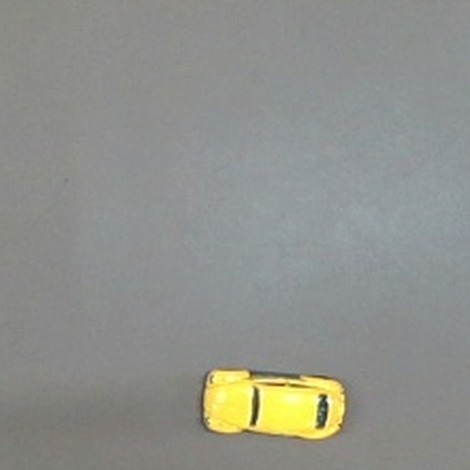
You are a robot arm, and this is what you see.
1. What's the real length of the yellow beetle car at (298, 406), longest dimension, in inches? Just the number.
4.2
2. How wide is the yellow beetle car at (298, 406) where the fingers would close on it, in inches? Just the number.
1.7
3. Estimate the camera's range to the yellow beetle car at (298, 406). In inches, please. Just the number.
24.1
